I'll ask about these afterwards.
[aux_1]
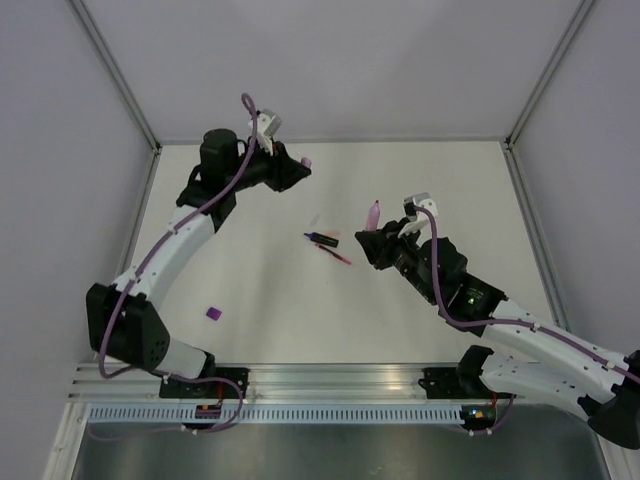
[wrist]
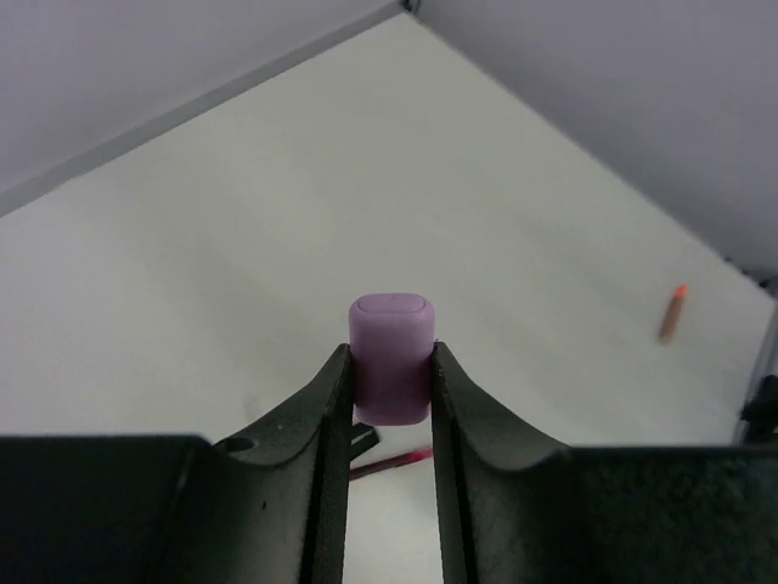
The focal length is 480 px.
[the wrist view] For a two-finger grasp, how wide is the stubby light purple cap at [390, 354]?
0.8 in
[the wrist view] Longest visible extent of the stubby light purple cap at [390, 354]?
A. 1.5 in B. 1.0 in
A
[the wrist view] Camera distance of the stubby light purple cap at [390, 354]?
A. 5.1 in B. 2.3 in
A
